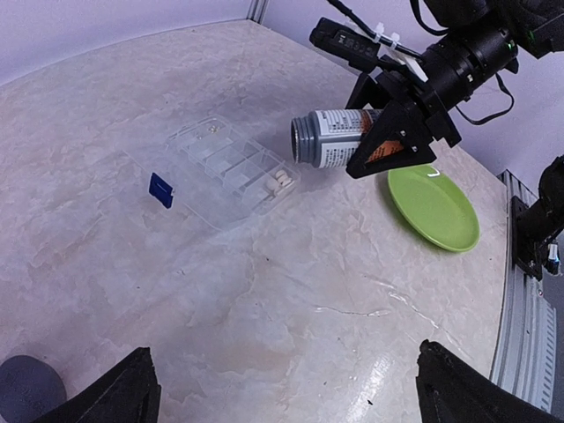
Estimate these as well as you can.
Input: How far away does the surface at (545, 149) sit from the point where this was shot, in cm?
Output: It's roughly 50.5 centimetres from the lens.
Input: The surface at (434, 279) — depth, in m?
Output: Approximately 0.303 metres.
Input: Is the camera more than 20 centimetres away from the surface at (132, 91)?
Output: yes
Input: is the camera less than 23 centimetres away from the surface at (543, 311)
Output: no
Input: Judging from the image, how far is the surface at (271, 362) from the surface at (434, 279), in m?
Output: It comes to 0.199 metres.
